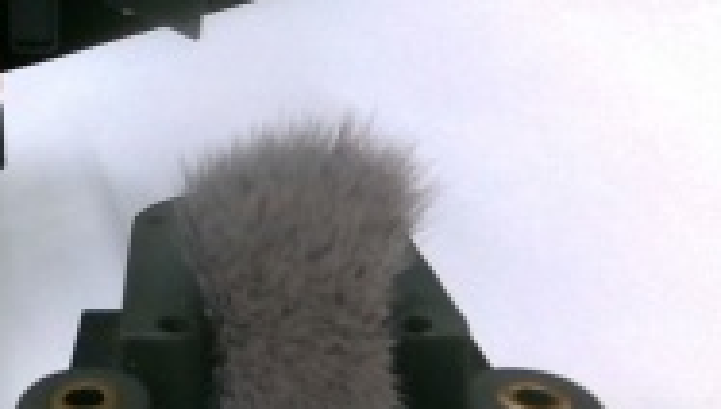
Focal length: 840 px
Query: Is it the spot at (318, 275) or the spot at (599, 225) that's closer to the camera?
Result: The spot at (318, 275)
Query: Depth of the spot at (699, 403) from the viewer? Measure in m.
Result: Approx. 0.263 metres
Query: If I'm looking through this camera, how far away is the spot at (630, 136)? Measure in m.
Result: Approx. 0.374 metres
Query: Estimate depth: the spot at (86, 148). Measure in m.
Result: Approx. 0.423 metres
